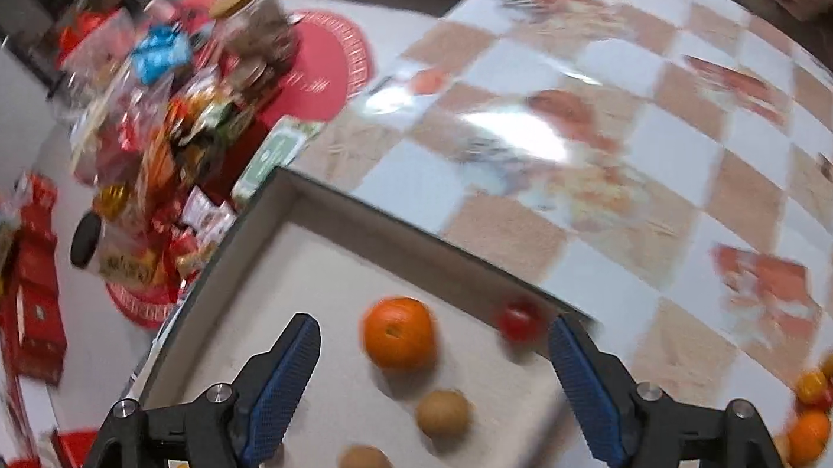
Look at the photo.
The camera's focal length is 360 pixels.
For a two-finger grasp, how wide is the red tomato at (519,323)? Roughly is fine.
I'd put it at 2 cm.
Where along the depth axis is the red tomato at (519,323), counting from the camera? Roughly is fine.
Depth: 17 cm.
